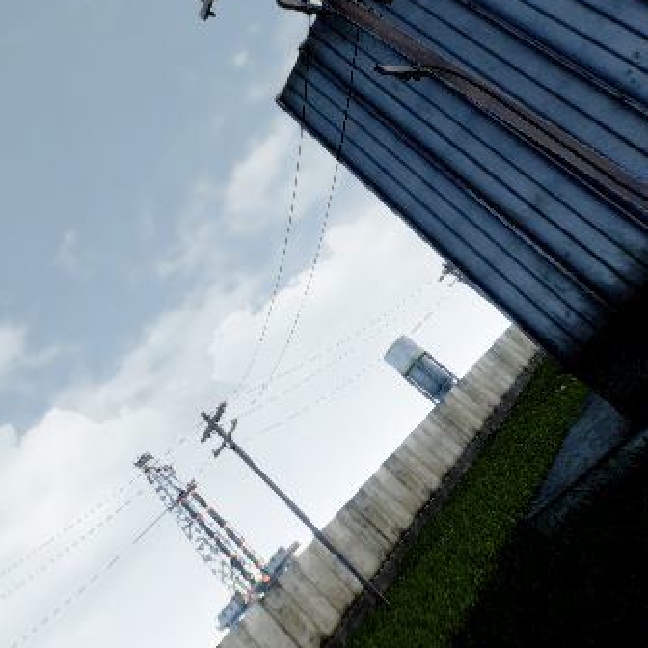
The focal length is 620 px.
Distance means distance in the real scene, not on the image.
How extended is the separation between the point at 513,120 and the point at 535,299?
21.2ft

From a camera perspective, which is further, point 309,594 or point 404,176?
point 309,594

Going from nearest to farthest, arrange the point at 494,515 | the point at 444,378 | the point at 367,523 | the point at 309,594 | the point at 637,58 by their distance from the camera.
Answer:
the point at 637,58 < the point at 494,515 < the point at 309,594 < the point at 367,523 < the point at 444,378

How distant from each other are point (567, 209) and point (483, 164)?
6.30 ft

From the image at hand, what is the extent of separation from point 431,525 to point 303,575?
6.57m

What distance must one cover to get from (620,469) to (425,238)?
18.9ft

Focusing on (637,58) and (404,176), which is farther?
(404,176)

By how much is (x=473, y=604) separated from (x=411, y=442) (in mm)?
22564

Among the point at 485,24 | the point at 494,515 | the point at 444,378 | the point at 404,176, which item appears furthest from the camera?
the point at 444,378

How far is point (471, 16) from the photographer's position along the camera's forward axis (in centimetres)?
1224

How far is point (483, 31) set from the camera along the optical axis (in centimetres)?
1214

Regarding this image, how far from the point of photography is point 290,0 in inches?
254

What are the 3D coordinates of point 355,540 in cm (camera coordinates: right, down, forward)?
(134, 975, 2916)

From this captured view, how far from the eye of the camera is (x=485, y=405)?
4221 cm

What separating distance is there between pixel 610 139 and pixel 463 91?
558cm

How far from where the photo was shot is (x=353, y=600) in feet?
88.2

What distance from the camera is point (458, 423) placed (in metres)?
39.4

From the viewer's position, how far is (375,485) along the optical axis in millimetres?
32262

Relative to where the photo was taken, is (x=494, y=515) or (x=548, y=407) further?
(x=548, y=407)

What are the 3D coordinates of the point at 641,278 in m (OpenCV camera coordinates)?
(5.42, -0.84, 11.12)

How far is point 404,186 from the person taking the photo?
13.9 meters

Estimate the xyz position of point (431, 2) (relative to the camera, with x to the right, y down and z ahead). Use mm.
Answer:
(2228, -6783, 12755)

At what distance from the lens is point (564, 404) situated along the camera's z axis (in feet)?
74.4
